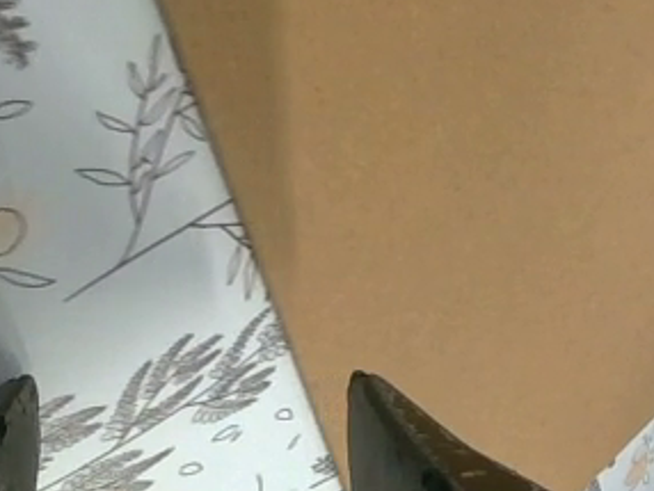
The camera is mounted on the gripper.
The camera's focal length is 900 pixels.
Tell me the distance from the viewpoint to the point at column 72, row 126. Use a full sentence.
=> The distance from the camera to the point at column 72, row 126 is 13 centimetres.
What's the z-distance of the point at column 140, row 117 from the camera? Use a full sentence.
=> The point at column 140, row 117 is at a depth of 14 centimetres.
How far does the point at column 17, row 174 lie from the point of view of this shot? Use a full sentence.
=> By my estimate, the point at column 17, row 174 is 13 centimetres from the camera.
